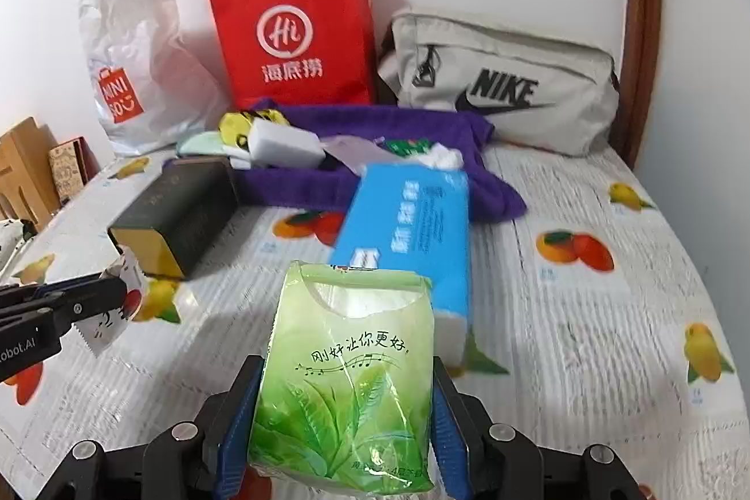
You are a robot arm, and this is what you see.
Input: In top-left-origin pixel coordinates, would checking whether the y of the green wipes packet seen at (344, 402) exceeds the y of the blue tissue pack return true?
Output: yes
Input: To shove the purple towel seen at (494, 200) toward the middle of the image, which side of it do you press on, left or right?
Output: right
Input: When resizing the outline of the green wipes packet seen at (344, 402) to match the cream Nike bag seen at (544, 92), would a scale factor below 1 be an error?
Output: yes
